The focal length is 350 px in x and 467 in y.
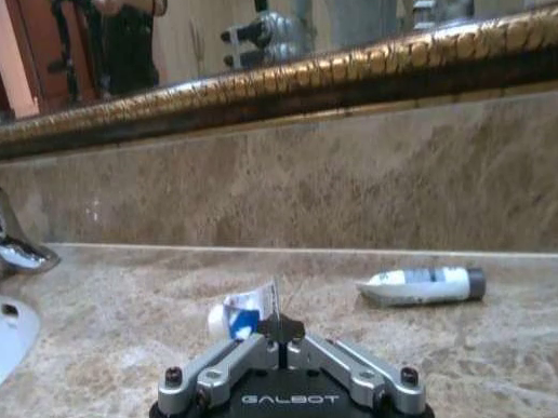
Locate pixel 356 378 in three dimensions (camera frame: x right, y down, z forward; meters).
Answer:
(0.029, 0.048, 0.133)

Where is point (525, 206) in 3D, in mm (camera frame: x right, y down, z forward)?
(240, -1, 357)

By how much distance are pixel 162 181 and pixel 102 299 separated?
14.8cm

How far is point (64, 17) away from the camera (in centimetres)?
144.3

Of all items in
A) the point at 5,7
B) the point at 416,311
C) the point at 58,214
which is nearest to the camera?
the point at 416,311

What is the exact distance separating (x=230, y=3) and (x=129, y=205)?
8.617 ft

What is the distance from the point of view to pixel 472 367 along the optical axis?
0.268 meters

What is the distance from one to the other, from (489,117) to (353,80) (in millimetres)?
132

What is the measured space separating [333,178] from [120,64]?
1447 mm

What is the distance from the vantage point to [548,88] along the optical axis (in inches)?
12.97

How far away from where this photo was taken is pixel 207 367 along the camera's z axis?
5.43 inches

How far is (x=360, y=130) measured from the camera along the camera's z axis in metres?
0.396

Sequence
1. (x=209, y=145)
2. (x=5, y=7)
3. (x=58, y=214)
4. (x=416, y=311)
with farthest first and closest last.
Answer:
1. (x=5, y=7)
2. (x=58, y=214)
3. (x=209, y=145)
4. (x=416, y=311)

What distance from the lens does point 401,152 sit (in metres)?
0.386

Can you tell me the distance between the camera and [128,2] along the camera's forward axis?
1.416 m

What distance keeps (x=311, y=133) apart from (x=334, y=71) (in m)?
0.061

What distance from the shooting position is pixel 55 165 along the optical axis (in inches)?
23.19

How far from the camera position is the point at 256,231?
0.473 meters

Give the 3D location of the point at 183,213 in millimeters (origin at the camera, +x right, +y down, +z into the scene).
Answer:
(-141, 5, 512)

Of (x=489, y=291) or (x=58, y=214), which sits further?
(x=58, y=214)

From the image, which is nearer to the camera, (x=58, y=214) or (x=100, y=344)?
(x=100, y=344)

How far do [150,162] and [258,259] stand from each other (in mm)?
200

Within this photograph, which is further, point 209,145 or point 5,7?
point 5,7
